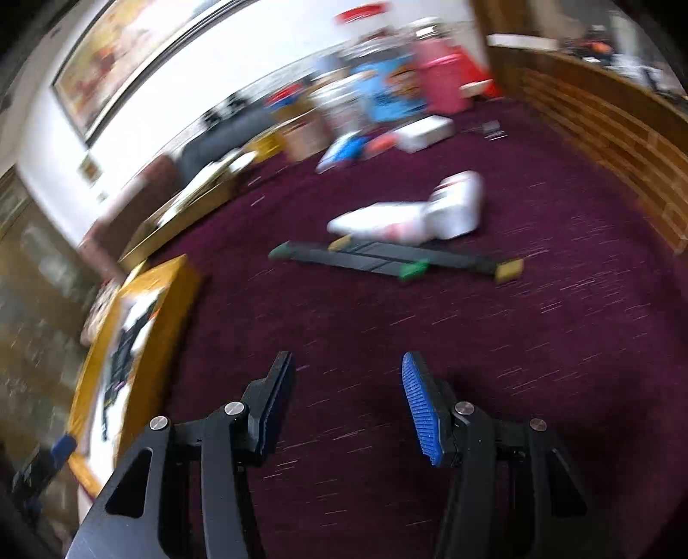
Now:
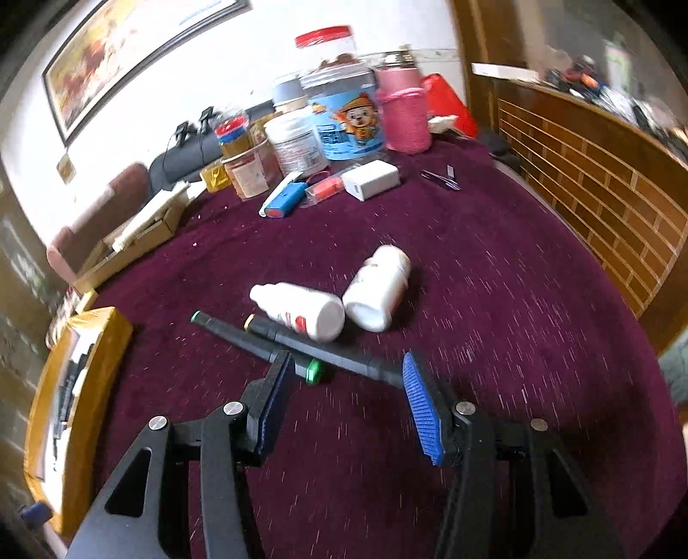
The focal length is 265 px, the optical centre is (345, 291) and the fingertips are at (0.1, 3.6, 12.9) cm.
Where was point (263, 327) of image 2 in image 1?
[350, 246]
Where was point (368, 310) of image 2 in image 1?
[450, 220]
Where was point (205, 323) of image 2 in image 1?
[287, 255]
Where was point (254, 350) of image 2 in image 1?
[347, 264]
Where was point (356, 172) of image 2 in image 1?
[413, 126]
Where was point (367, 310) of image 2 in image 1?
[449, 220]
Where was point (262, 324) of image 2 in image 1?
[348, 243]
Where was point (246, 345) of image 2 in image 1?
[337, 263]
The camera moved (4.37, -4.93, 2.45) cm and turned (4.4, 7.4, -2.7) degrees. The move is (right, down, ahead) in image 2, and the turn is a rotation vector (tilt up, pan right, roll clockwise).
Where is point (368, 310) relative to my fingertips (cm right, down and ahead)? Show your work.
In image 1: (450, 220)
Lens distortion: too large to triangulate
Estimated depth: about 17.3 cm
Right of the camera = (x - centre x) * depth / focal length = (368 - 345) * 17.3 / 265 = 1.5 cm
Down from the camera = (y - centre y) * depth / focal length = (310 - 291) * 17.3 / 265 = 1.2 cm
Offset = (right, down, depth) - fingertips = (1.5, 1.2, 17.3) - (0.1, 3.6, 12.9) = (1.4, -2.4, 4.4) cm
Is that point where the fingertips would close? no
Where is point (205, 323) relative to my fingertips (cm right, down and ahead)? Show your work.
In image 1: (287, 255)
Lens distortion: too large to triangulate
Estimated depth: about 21.5 cm
Right of the camera: about -12.7 cm
Down from the camera: about 2.9 cm
Offset = (right, down, depth) - fingertips = (-12.7, 2.9, 21.5) - (0.1, 3.6, 12.9) = (-12.8, -0.7, 8.6) cm
Is that point where the fingertips would close? no
